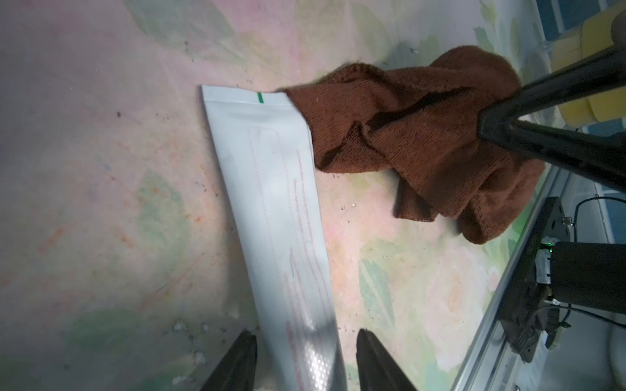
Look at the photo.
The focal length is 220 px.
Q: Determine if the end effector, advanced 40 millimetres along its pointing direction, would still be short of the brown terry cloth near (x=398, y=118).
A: Yes
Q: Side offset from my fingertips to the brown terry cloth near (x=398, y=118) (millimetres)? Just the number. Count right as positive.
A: +56
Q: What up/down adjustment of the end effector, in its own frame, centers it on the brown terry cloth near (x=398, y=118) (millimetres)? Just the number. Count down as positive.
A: -73
